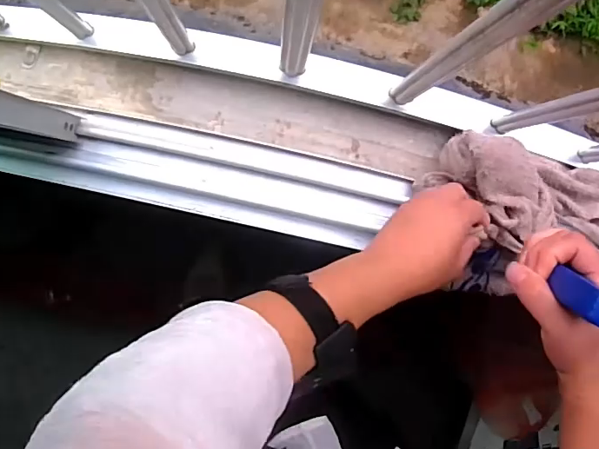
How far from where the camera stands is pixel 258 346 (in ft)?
0.993

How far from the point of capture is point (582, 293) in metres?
0.282

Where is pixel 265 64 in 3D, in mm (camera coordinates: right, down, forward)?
(-34, -158, 512)

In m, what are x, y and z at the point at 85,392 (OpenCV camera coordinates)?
(-0.106, 0.082, 0.239)

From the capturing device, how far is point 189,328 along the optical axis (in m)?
0.293

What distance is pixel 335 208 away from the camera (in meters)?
0.508

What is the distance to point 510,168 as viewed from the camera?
1.504ft

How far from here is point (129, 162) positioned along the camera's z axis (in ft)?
1.611

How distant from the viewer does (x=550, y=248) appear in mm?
321

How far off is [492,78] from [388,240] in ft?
5.898

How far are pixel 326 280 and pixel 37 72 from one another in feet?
1.250

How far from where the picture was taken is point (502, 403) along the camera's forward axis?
1103 millimetres

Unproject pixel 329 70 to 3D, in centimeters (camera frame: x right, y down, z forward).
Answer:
(3.0, -15.5, 52.0)

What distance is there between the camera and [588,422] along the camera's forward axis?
0.311 metres
